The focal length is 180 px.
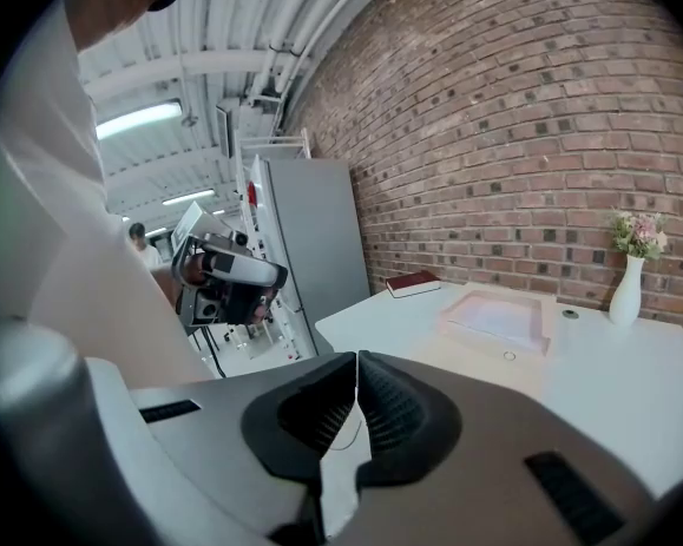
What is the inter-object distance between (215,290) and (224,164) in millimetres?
4518

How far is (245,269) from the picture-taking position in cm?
18.3

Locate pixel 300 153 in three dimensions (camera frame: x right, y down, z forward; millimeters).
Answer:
(-431, -1186, 1566)

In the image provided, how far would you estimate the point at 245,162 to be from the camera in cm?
138.6

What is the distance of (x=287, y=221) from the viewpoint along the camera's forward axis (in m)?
0.961

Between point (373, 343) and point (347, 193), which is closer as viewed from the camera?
point (373, 343)

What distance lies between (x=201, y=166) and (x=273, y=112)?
2.535 meters

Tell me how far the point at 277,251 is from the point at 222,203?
433.2 centimetres

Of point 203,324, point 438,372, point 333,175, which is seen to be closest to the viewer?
point 438,372

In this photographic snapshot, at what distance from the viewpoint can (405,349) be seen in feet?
1.560

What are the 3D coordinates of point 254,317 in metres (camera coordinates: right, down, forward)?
(-0.121, 0.063, 0.234)

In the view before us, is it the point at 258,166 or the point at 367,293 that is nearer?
the point at 258,166

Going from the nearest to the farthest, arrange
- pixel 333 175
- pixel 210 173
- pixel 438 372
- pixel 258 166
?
pixel 438 372
pixel 258 166
pixel 333 175
pixel 210 173

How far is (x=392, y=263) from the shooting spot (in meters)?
1.145

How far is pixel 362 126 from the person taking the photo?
946 millimetres

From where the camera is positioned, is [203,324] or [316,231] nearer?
[203,324]

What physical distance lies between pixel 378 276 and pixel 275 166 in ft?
3.263

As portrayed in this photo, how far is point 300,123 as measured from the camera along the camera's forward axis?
162.6cm

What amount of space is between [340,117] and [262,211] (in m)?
0.929

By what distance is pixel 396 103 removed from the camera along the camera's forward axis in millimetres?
691

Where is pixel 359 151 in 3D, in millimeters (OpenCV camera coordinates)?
(110, -822, 1055)

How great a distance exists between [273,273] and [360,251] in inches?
43.70

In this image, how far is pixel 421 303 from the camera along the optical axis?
0.696 m
